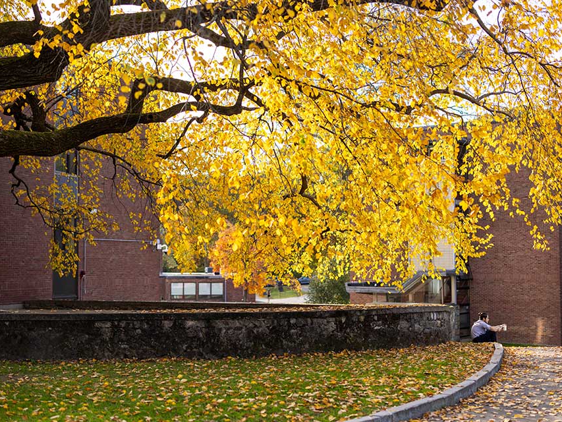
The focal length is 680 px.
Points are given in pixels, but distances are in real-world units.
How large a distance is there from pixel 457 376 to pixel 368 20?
6260 mm

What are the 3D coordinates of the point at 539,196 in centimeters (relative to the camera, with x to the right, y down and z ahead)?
(549, -31, 1438)

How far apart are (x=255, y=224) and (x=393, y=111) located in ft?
8.20

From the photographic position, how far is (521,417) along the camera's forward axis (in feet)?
28.0

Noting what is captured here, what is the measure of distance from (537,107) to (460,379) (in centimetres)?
644

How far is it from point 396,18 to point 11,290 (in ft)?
53.9

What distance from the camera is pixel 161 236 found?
4108cm

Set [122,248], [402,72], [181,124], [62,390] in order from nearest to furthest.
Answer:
[62,390] → [402,72] → [181,124] → [122,248]

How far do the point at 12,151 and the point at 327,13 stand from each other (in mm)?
5092

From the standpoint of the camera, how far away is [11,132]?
1010 centimetres

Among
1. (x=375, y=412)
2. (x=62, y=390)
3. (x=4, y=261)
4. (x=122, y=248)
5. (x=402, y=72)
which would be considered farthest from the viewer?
(x=122, y=248)

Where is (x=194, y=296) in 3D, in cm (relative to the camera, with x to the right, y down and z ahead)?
(-595, 583, 4633)

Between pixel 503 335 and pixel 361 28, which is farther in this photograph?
pixel 503 335

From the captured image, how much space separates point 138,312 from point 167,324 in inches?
26.2

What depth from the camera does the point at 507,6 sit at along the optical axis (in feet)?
32.0

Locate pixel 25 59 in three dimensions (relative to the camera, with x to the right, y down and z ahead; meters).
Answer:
(-3.64, -2.16, 9.66)

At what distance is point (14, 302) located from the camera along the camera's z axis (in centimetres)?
2188

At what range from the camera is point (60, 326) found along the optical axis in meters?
12.7

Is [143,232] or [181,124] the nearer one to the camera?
[181,124]

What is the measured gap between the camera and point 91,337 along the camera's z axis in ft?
41.6

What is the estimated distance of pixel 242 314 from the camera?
13.2 m

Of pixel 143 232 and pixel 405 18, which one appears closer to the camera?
pixel 405 18

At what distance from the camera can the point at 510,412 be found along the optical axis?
8813 millimetres
